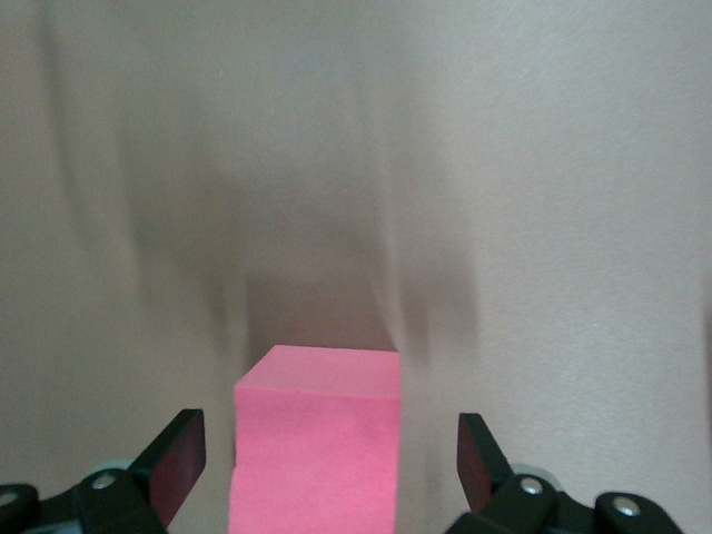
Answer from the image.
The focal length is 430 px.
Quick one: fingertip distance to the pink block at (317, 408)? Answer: 1.1 inches from the fingertips.
